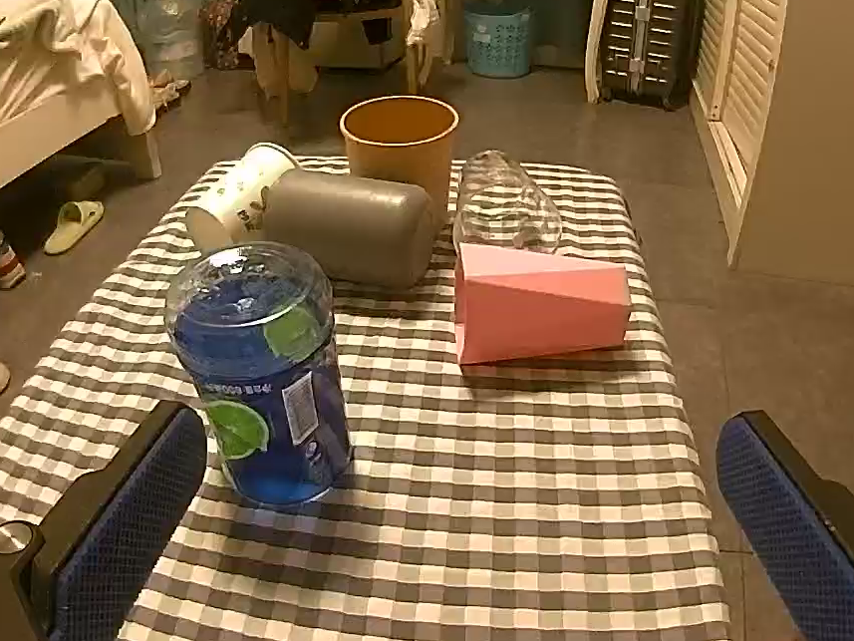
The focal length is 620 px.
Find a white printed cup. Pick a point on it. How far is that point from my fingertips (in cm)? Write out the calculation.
Where the fingertips would meet: pixel (469, 400), depth ≈ 12.9 cm
White printed cup: pixel (228, 216), depth ≈ 40.2 cm
Ahead = object depth - fingertip depth = 40.2 - 12.9 = 27.3 cm
Right of the fingertips ≈ -16.3 cm
Down from the fingertips ≈ -4.7 cm
Distance = sqrt(ahead^2 + right^2 + down^2) = sqrt(27.3^2 + (-16.3)^2 + (-4.7)^2) = 32.1 cm
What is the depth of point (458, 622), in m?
0.215
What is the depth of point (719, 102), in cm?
189.9
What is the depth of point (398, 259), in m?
0.386
